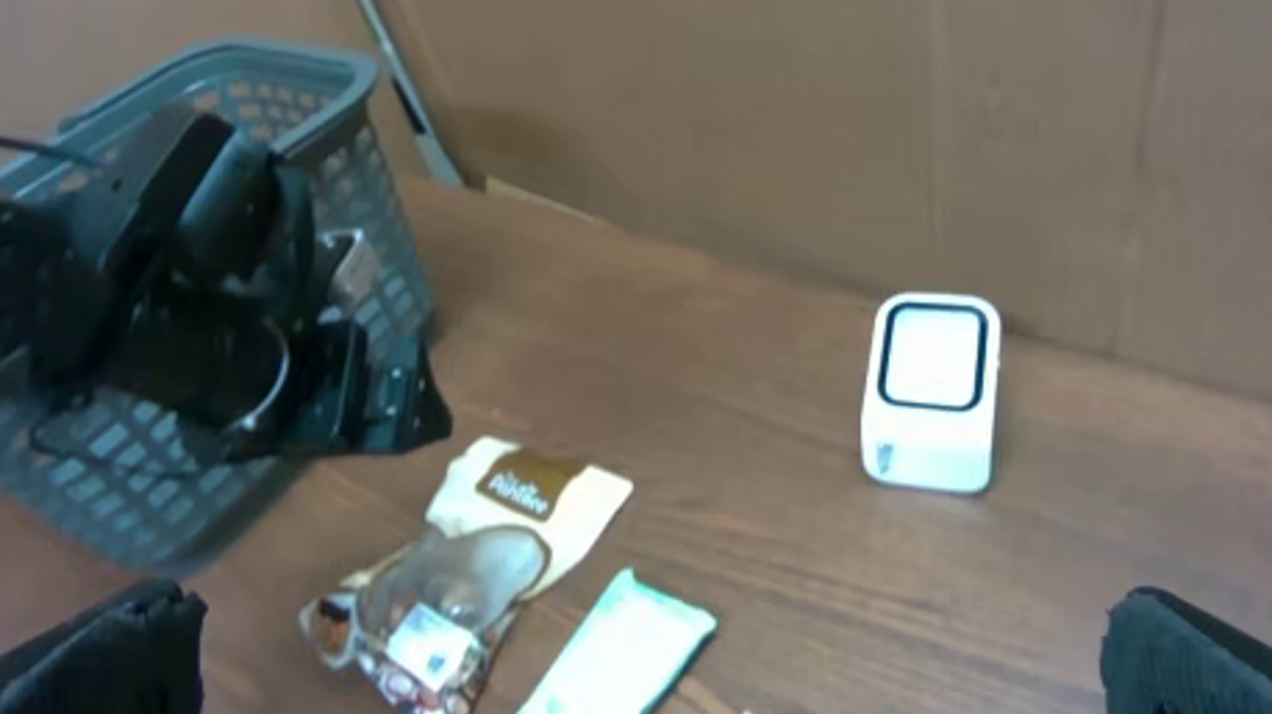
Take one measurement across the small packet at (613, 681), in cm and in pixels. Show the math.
True size ≈ 6.9 cm
Endpoints: (565, 649), (650, 706)
Size in the image = √((650 - 565)² + (706 - 649)²) = 102 px
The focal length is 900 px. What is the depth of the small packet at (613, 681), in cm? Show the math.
Depth = focal length · true size / size in the image = 900 · 6.9 / 102 = 60.9 cm
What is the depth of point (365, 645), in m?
0.62
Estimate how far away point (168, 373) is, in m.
0.39
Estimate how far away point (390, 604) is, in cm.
63.2
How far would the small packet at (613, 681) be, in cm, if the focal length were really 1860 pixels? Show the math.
Depth = focal length · true size / size in the image = 1860 · 6.9 / 102 = 125.8 cm
